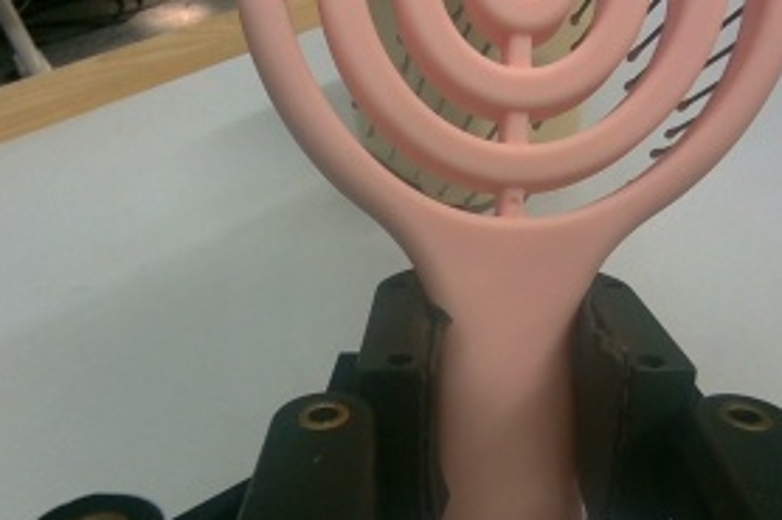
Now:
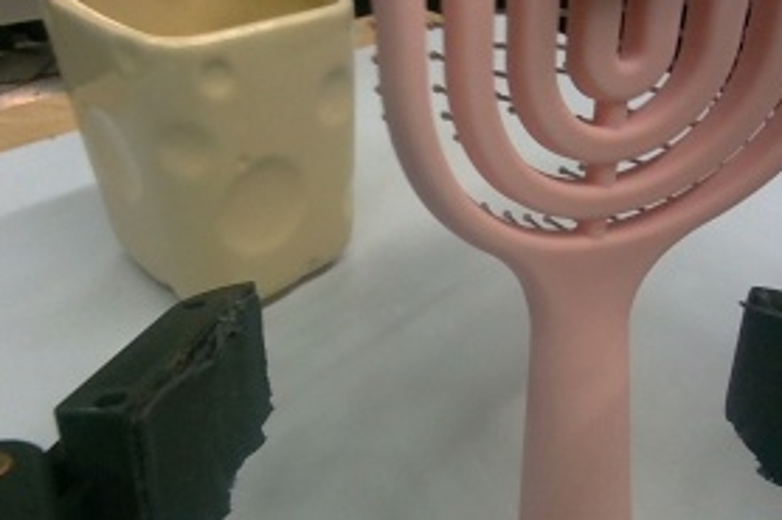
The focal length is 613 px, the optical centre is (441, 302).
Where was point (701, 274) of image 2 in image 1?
out of view
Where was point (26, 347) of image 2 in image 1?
[297, 231]
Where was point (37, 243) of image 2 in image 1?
[286, 140]
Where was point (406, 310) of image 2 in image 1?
hidden
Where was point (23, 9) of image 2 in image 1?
out of view
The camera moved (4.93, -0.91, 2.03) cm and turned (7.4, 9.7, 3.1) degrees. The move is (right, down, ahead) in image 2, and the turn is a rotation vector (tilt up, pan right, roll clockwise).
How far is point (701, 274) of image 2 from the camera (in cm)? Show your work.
Match in image 1: out of view, so can't triangulate
Estimated depth ≈ 29.8 cm
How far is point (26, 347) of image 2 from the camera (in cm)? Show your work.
Match in image 1: (297, 231)
Lens distortion: small
Corrected for the turn = (297, 231) rotated by (-7.4, -9.7, -3.1) degrees = (181, 320)
Parallax in x = 181 - 26 = 155 px
Pixels from centre = 181 - 441 = -260 px
Depth = (focal length * move right - pixels from centre * move ahead) / parallax = (613 * 4.93 - (-260) * 2.03) / 155 = (3022.09 - (-527.8)) / 155 = 3549.89 / 155 = 22.9 cm
